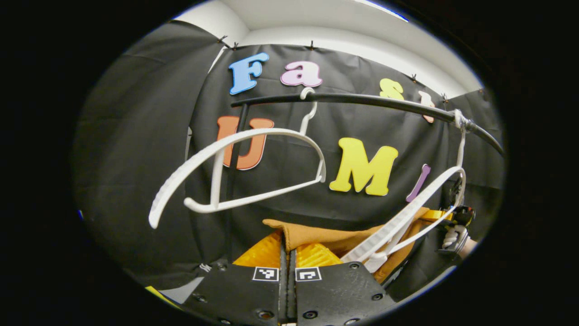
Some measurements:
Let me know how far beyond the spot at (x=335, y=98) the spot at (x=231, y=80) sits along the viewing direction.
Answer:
approximately 44.9 cm
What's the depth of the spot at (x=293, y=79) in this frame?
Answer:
approximately 61.6 cm
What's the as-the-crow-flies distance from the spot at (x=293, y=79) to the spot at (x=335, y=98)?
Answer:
approximately 58.6 cm
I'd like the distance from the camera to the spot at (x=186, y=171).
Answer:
approximately 7.4 cm
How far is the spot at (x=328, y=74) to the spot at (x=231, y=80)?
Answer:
approximately 52.9 cm
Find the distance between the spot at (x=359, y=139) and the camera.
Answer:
approximately 62.7 cm
